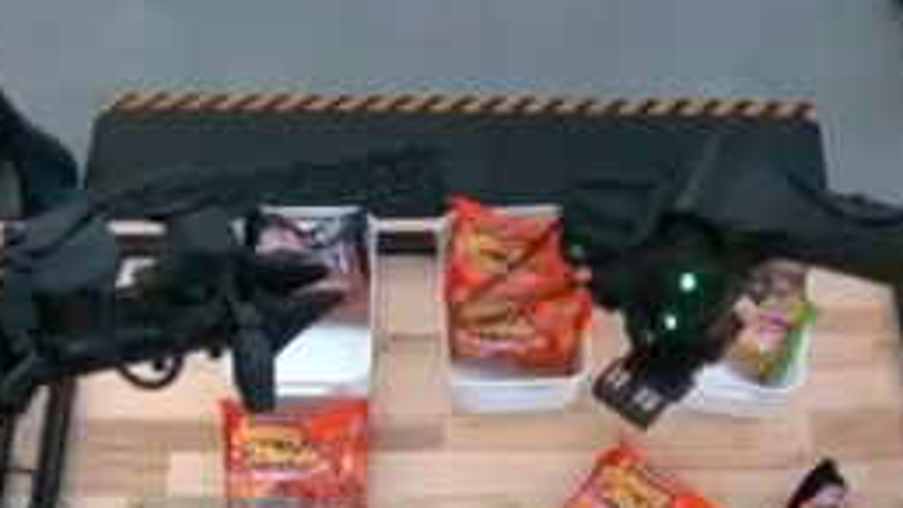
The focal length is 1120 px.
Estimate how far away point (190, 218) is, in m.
0.76
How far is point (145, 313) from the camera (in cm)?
76.9
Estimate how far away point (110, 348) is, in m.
0.77
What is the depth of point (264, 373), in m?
0.75
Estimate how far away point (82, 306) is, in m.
0.71
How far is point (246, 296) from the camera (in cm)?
85.1
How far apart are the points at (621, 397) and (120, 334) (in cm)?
37.4
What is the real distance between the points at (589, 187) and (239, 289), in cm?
27.3
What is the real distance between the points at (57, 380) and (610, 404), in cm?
41.2
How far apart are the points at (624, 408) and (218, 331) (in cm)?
31.3
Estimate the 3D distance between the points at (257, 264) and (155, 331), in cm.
9.7
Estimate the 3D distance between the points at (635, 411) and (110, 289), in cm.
39.6
